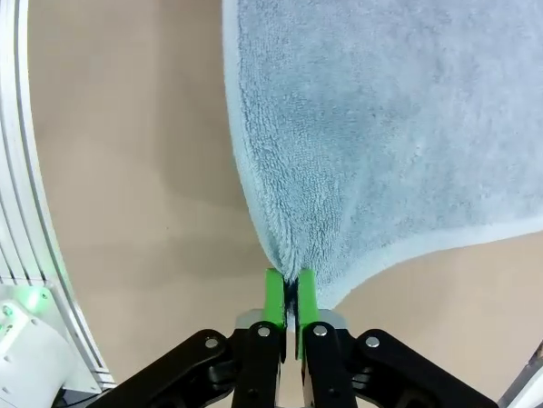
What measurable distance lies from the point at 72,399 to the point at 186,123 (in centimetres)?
59.2

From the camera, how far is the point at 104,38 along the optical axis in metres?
0.149

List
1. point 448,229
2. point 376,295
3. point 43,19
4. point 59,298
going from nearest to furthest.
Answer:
point 43,19, point 448,229, point 376,295, point 59,298

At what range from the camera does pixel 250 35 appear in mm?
145

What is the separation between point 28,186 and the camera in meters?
0.309

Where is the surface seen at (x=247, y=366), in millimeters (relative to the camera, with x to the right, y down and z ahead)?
(-7, 48, 89)

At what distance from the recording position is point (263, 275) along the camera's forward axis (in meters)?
0.226

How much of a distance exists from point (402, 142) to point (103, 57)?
18.0 cm

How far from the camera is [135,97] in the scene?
0.544 feet

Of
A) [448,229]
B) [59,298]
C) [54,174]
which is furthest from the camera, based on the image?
[59,298]

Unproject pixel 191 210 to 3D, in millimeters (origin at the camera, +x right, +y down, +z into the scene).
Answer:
(-49, 4, 198)

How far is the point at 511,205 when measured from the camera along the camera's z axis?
0.748ft

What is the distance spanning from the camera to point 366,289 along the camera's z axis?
0.244 metres

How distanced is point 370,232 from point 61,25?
0.229 meters

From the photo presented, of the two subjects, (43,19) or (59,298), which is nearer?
(43,19)

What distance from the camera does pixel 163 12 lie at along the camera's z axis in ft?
0.487

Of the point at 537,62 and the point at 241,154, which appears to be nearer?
the point at 241,154

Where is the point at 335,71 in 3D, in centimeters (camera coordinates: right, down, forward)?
(3.3, -6.9, 15.9)

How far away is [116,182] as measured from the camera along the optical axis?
0.605 feet

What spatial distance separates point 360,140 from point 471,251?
0.160 metres

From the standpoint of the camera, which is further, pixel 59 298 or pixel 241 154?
pixel 59 298

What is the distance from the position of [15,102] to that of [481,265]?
19.74 inches

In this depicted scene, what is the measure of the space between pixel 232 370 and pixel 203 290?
13.3cm
